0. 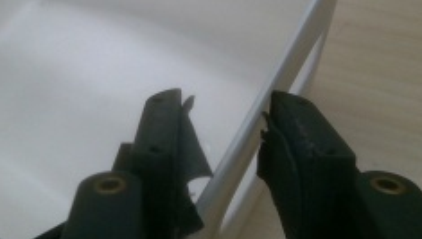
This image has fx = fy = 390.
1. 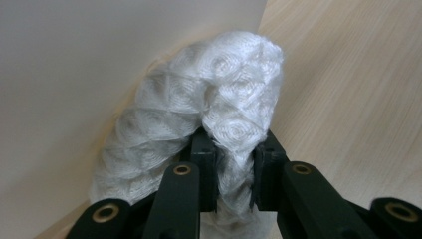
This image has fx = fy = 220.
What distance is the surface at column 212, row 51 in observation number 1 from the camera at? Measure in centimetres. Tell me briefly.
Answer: Estimated at 8.3 centimetres.
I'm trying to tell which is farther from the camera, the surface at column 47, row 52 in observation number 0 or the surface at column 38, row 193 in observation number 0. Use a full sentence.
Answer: I'd go with the surface at column 47, row 52 in observation number 0.
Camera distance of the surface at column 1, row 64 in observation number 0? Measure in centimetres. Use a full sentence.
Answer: The surface at column 1, row 64 in observation number 0 sits about 28.7 centimetres away.
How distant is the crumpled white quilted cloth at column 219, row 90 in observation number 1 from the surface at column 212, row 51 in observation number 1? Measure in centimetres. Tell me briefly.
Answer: The distance is about 1.5 centimetres.
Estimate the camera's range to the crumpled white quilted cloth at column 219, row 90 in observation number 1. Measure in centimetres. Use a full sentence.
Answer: The crumpled white quilted cloth at column 219, row 90 in observation number 1 sits about 8.2 centimetres away.
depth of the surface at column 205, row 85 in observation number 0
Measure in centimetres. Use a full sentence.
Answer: The camera is 26.5 centimetres from the surface at column 205, row 85 in observation number 0.
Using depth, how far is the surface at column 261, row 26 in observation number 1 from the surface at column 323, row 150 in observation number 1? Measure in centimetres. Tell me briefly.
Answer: Around 13.2 centimetres, point to point.
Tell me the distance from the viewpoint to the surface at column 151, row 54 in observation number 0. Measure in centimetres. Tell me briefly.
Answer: Roughly 27.8 centimetres.
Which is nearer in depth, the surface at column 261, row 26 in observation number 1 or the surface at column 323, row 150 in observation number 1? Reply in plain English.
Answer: The surface at column 323, row 150 in observation number 1, it seems.
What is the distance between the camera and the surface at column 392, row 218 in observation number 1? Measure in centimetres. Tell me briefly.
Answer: Somewhere near 5.3 centimetres.
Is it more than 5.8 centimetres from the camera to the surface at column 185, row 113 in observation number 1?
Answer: yes
